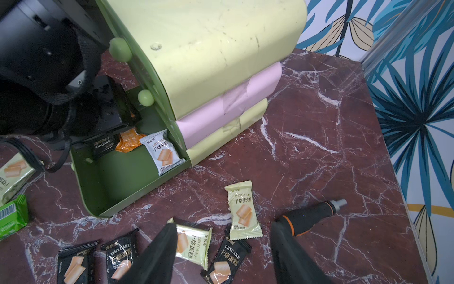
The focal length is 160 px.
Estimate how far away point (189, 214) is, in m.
0.289
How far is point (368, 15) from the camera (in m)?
0.455
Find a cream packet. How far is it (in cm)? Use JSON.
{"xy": [245, 229], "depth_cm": 26.9}
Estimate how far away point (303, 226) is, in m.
0.266
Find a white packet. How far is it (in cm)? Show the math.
Location: (159, 147)
Edge pixels: (152, 133), (172, 168)
Size in pixels = √((172 - 152)² + (168 - 133)²) = 40 px
Physical size ≈ 7.7 cm
Distance = focal length × physical size / size in pixels = 160 × 7.7 / 40 = 30.8 cm
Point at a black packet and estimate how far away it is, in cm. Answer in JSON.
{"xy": [76, 256], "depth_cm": 23.9}
